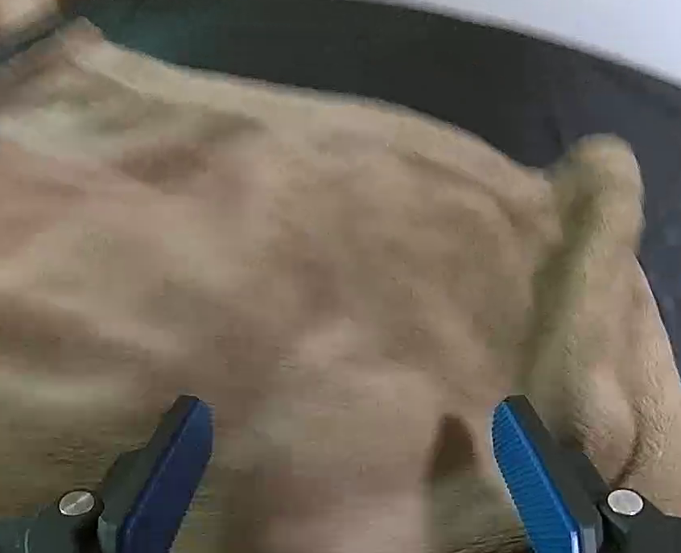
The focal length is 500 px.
how much farther the spot at (461,54) is than the spot at (614,552)	13.4 inches.
the spot at (549,400)/the spot at (196,26) closer to camera	The spot at (549,400).
3D distance between the spot at (461,54) and the spot at (508,351)	13.1 inches.
farther from viewpoint the spot at (472,74) vs the spot at (626,468)	The spot at (472,74).
